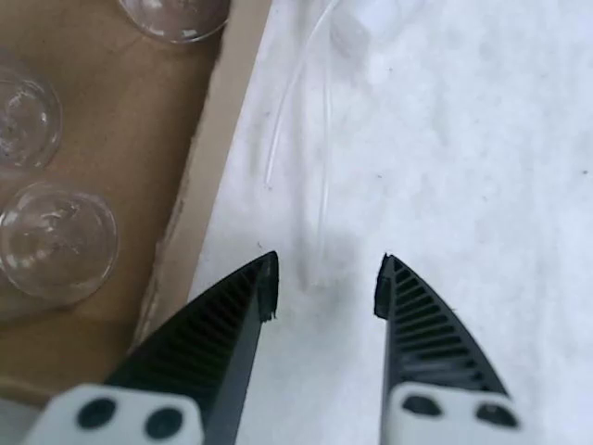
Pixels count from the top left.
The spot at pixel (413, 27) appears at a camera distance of 148 mm.
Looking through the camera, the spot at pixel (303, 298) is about 142 mm away.
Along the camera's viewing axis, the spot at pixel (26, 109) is 142 mm out.
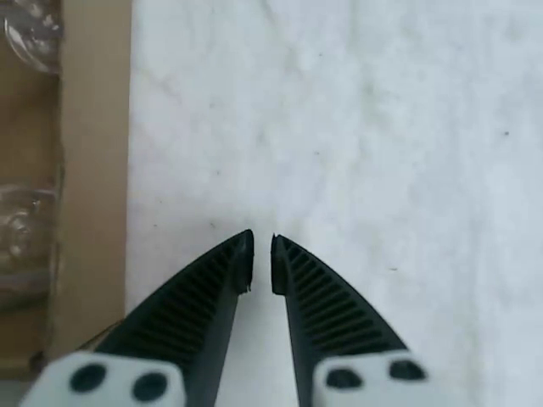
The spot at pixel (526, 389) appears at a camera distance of 163 mm.
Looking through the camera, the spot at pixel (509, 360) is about 164 mm away.
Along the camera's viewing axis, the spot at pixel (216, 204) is 169 mm out.
